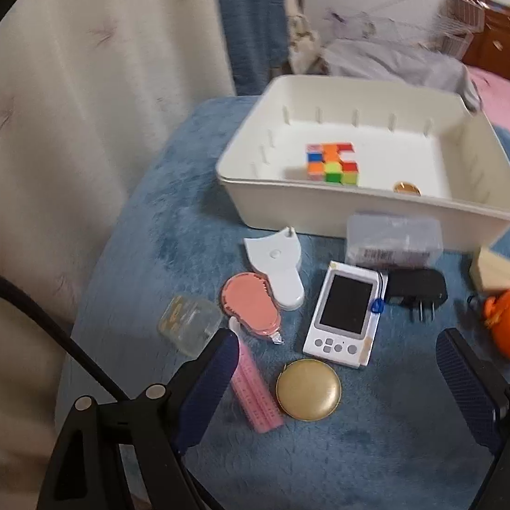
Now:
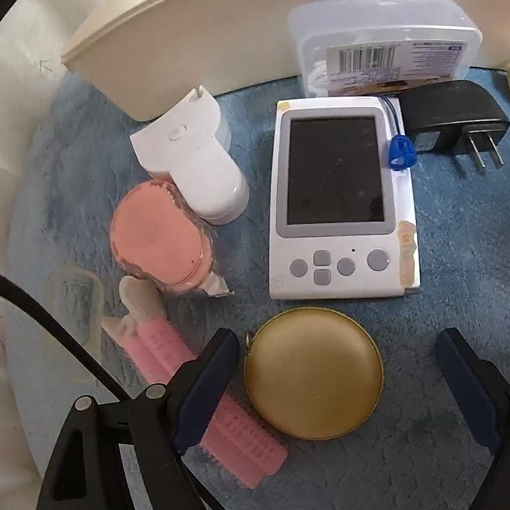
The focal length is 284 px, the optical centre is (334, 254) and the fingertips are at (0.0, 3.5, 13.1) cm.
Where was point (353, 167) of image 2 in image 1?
[355, 306]
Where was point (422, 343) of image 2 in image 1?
[363, 394]
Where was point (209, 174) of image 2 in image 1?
[287, 285]
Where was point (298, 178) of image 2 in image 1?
[330, 303]
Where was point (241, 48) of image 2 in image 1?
[321, 217]
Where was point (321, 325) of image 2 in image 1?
[319, 370]
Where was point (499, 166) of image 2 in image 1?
[433, 320]
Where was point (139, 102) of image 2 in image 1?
[254, 218]
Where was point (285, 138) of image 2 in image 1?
[329, 282]
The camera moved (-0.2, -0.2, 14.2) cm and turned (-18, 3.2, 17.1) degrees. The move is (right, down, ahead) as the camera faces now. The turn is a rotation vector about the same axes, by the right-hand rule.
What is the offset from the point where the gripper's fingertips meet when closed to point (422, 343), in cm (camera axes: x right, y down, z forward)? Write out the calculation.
Same point in image 1: (363, 394)
Lens distortion: too large to triangulate
Depth by eye ≈ 11.4 cm
Right of the camera ≈ 3.8 cm
Down from the camera ≈ 3.8 cm
From the fingertips = (right, down, depth) - fingertips = (3.8, 3.8, 11.4) - (0.0, 3.5, 13.1) = (3.8, 0.3, -1.7) cm
Would closing now pinch that exact spot? maybe
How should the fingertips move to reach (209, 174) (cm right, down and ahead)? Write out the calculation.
Same point in image 1: (287, 285)
Lens distortion: too large to triangulate
Depth by eye ≈ 11.5 cm
Right of the camera ≈ -5.6 cm
Down from the camera ≈ -3.6 cm
From the fingertips = (right, down, depth) - fingertips = (-5.6, -3.6, 11.5) - (0.0, 3.5, 13.1) = (-5.6, -7.1, -1.6) cm
Would closing now pinch that exact spot? no
